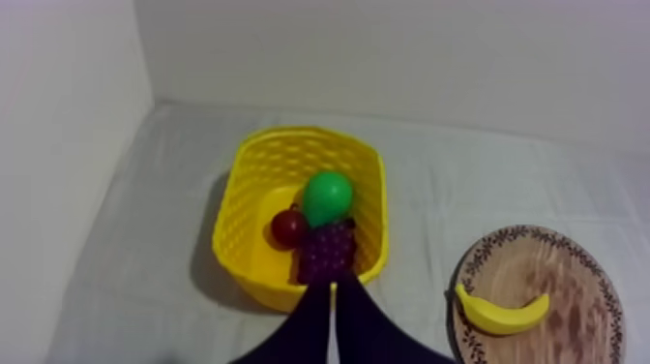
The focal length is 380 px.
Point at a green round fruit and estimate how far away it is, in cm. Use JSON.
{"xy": [328, 191], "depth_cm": 48.2}
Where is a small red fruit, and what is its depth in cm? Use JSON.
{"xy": [289, 226], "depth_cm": 47.1}
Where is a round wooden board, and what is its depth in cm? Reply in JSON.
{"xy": [524, 263], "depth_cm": 49.5}
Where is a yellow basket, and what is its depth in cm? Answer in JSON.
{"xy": [282, 153], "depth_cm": 51.2}
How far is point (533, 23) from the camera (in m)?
0.521
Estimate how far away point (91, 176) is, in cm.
50.3
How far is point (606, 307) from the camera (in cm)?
44.1
